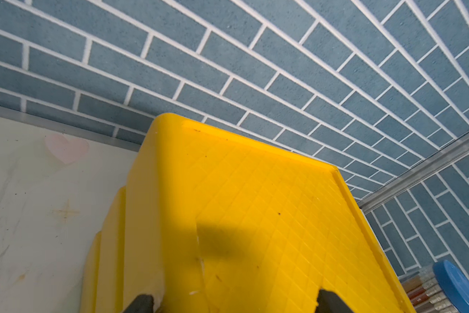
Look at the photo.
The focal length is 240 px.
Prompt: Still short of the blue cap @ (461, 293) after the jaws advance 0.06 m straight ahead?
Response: Yes

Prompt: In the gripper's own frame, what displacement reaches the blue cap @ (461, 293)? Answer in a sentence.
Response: Shift 0.284 m right, 0.189 m down and 0.137 m forward.

